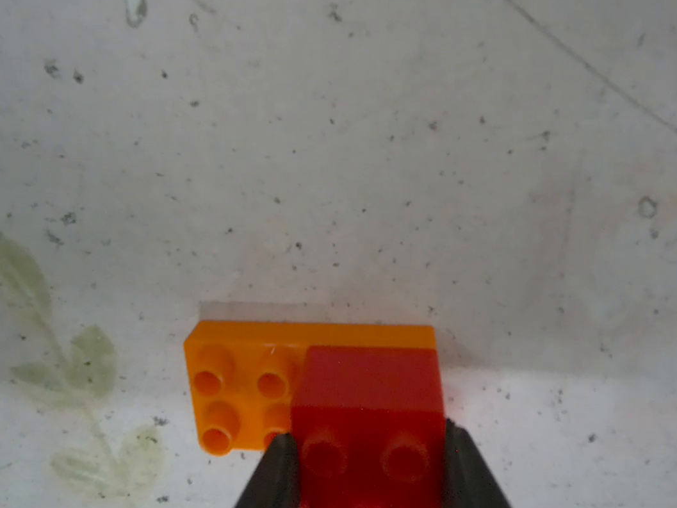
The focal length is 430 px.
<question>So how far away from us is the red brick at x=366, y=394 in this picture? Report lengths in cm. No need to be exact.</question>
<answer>About 9 cm</answer>
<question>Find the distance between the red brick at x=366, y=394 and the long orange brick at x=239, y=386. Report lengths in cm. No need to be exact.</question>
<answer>About 4 cm</answer>
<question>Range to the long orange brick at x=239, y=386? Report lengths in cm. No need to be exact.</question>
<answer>About 11 cm</answer>
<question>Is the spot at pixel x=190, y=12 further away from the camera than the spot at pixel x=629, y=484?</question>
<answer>No</answer>
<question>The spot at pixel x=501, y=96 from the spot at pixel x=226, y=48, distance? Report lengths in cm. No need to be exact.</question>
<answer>About 6 cm</answer>
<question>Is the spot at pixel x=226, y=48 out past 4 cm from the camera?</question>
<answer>Yes</answer>
